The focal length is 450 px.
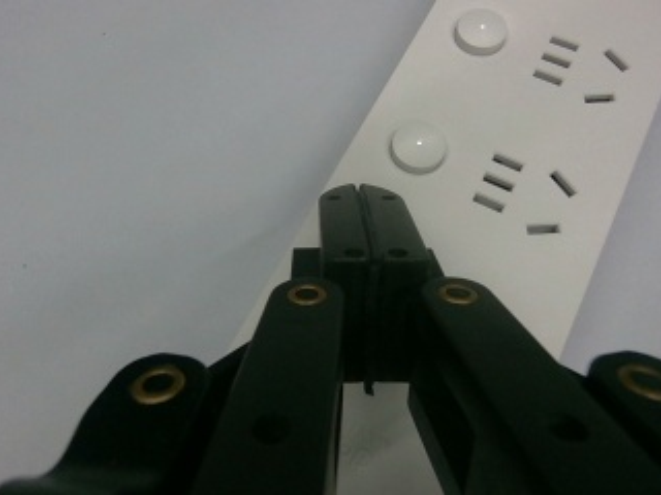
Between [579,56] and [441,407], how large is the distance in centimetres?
11.1

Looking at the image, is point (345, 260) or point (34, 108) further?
point (34, 108)

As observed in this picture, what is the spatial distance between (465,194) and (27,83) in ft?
0.572

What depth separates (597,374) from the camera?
0.198 feet

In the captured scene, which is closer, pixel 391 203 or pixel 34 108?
pixel 391 203

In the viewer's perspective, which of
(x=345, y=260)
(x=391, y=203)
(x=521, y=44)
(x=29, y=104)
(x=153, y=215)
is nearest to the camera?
(x=345, y=260)

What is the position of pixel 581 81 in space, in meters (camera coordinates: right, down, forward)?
(0.069, -0.046, 0.124)

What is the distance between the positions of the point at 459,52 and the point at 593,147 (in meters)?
0.046

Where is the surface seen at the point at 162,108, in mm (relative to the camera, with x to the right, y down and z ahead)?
(-63, -52, 167)

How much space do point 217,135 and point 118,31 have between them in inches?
2.74

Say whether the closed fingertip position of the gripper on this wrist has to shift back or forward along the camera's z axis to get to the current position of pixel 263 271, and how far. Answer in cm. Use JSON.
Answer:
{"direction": "forward", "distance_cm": 3.5}

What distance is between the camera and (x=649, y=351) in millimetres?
128

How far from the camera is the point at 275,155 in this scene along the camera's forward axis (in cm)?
15.6

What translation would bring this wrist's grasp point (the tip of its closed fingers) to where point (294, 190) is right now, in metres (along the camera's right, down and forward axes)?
(-0.016, -0.015, 0.044)

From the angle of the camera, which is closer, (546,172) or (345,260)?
(345,260)

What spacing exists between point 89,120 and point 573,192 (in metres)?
0.165

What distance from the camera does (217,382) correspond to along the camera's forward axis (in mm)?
64

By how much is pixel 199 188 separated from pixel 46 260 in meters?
0.057

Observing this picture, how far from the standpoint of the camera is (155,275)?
0.145 m

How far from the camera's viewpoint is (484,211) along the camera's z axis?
0.114 meters

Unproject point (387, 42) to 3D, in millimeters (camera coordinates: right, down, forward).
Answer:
(21, -78, 169)

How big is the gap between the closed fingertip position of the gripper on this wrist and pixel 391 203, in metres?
0.013

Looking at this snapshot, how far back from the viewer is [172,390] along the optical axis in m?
0.059

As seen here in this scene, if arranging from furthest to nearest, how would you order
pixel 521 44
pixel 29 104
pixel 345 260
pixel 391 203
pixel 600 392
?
pixel 29 104 → pixel 521 44 → pixel 391 203 → pixel 345 260 → pixel 600 392

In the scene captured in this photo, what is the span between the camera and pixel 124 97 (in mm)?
170

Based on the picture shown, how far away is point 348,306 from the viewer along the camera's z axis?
0.081 meters

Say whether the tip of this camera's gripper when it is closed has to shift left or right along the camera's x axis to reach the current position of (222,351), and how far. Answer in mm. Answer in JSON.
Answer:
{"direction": "left", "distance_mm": 37}
